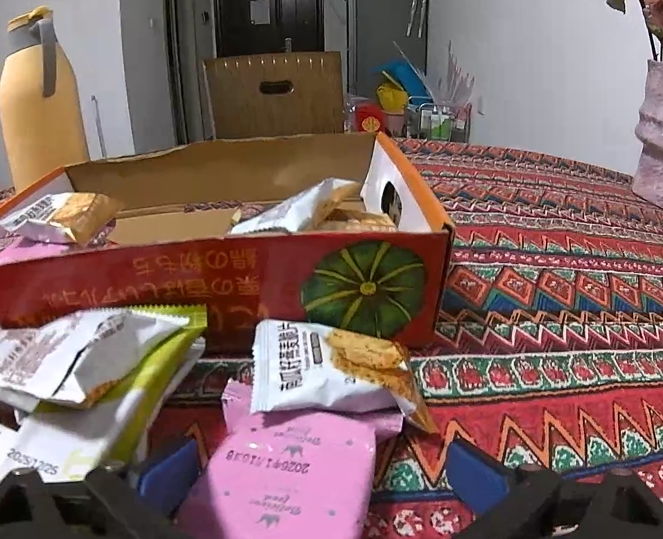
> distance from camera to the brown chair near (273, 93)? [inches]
About 44.8 in.
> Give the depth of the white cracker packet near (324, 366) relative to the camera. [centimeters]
About 16.1 cm.
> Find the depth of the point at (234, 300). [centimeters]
About 19.3 cm.
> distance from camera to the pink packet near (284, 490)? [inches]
About 4.3 in.
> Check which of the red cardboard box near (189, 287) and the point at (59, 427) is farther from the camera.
The red cardboard box near (189, 287).
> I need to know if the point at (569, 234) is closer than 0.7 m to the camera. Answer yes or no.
Yes.
